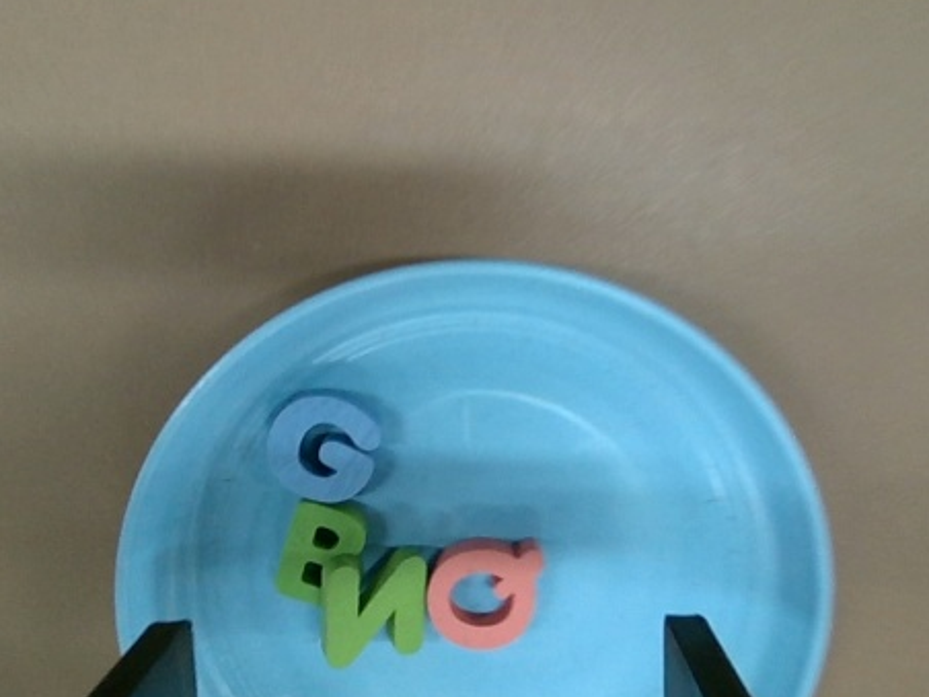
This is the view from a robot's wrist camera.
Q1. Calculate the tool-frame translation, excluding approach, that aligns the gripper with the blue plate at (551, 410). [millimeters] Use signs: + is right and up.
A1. 32, 33

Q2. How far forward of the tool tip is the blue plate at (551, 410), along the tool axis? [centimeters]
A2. 6.9

